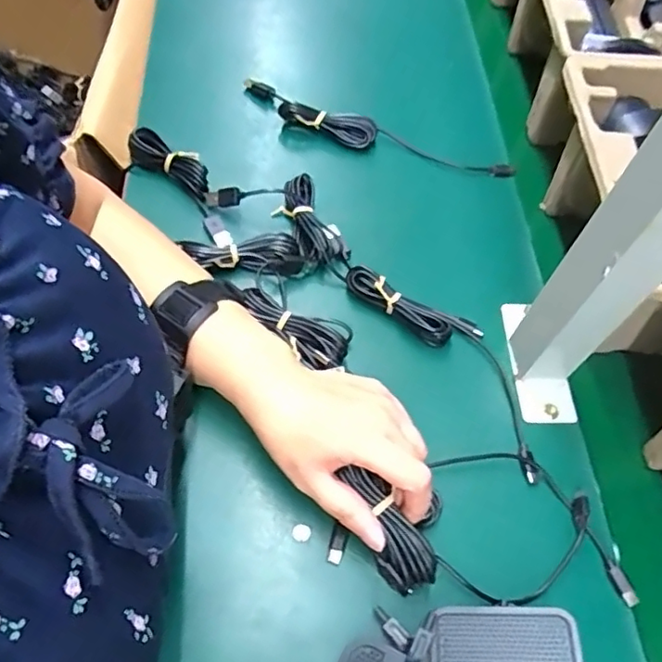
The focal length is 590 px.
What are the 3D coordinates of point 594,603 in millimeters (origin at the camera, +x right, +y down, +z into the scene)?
(167, 173, 374)

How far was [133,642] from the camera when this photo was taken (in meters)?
0.23

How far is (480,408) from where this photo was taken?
43.2 cm

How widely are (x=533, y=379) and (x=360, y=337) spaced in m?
0.13

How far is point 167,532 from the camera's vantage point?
10.29 inches

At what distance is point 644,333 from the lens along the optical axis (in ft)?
1.43

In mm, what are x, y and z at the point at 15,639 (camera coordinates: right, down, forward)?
(-102, 100, 191)

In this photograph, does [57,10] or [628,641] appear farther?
[57,10]

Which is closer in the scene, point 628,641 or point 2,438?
point 2,438

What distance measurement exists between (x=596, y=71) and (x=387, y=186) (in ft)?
0.63

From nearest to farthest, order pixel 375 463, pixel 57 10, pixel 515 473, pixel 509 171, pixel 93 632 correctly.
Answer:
pixel 93 632 → pixel 375 463 → pixel 515 473 → pixel 509 171 → pixel 57 10

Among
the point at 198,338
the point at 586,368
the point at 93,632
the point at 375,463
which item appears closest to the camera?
the point at 93,632

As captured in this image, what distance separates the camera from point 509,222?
0.52 metres

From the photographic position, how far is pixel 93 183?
417 millimetres

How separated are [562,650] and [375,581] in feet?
0.36

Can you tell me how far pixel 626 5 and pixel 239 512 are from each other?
567 millimetres

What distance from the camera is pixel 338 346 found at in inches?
16.92

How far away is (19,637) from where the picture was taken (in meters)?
0.19

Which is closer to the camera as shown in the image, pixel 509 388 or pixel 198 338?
pixel 198 338

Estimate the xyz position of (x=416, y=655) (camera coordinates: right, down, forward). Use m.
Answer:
(0.047, 0.179, 0.326)

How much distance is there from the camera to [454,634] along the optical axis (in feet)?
1.09

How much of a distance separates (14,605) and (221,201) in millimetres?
360

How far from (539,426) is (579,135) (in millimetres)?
217
